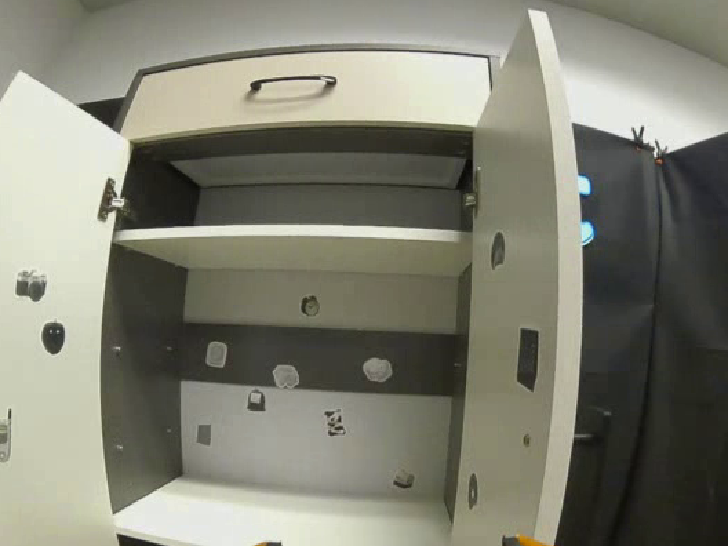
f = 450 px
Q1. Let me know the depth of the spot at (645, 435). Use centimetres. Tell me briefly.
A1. Approximately 94.6 cm.

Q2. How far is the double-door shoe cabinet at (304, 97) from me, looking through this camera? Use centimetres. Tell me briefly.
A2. Maybe 56.9 cm.

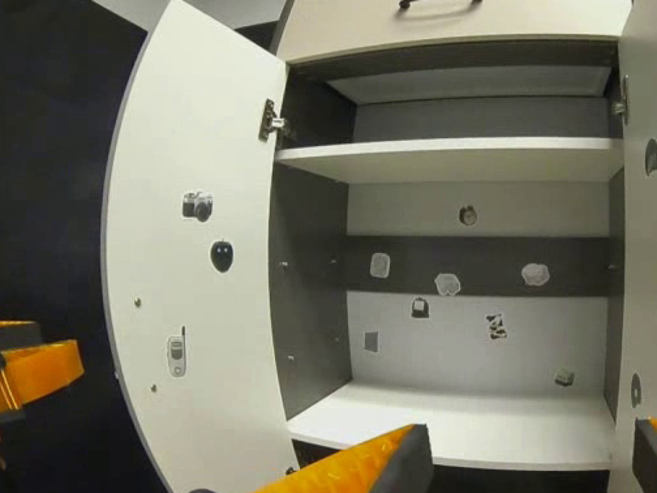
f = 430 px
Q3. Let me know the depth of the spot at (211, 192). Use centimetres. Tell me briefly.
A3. Approximately 52.1 cm.

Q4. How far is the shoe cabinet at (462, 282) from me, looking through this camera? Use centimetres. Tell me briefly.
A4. Maybe 78.7 cm.

